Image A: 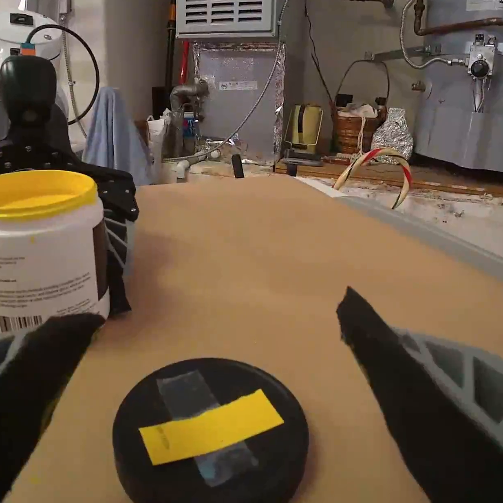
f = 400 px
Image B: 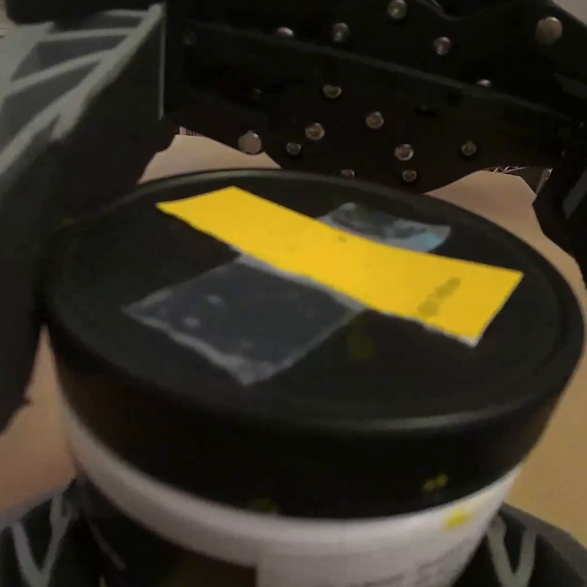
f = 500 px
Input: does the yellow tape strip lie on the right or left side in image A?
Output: Left.
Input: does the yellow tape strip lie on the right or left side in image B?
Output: Right.
